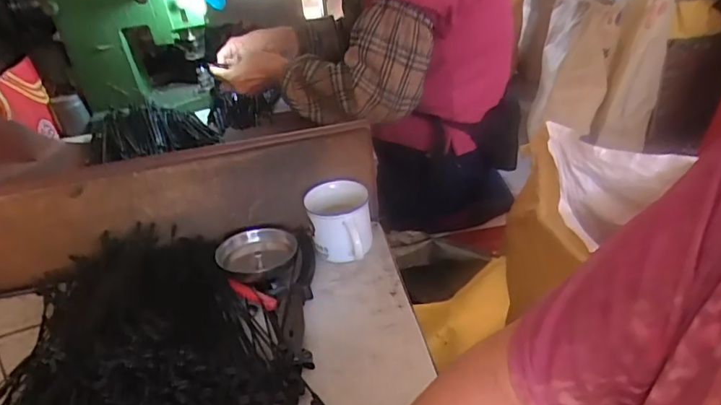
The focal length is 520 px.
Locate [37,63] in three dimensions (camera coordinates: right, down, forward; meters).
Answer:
(-0.549, -0.235, 0.915)

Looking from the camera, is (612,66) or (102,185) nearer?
(102,185)

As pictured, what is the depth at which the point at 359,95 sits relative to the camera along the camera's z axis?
2.419ft

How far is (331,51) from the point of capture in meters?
1.066

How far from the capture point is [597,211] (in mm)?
796

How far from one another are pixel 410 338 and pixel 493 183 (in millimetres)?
587

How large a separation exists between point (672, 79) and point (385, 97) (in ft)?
4.974

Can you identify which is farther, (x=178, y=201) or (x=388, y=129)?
(x=388, y=129)

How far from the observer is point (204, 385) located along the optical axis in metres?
0.387

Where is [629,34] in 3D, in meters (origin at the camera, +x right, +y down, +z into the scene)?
(0.966, -0.602, 1.845)

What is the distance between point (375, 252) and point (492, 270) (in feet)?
0.795

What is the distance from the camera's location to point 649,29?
5.992 ft

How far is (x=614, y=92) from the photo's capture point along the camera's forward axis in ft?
6.309

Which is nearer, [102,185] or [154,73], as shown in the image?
[102,185]

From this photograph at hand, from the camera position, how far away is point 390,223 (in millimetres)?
907

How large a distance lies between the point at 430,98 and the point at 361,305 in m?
0.432

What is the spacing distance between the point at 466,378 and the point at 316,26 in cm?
78.3

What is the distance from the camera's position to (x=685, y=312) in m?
0.213

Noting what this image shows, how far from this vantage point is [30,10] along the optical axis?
0.849 m

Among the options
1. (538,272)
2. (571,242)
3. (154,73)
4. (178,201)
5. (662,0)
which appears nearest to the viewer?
(178,201)

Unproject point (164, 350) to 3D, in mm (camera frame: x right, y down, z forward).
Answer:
(-148, 112, 393)

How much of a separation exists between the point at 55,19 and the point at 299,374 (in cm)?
73.7

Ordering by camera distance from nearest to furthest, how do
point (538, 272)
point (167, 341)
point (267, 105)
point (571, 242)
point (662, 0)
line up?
point (167, 341)
point (571, 242)
point (538, 272)
point (267, 105)
point (662, 0)
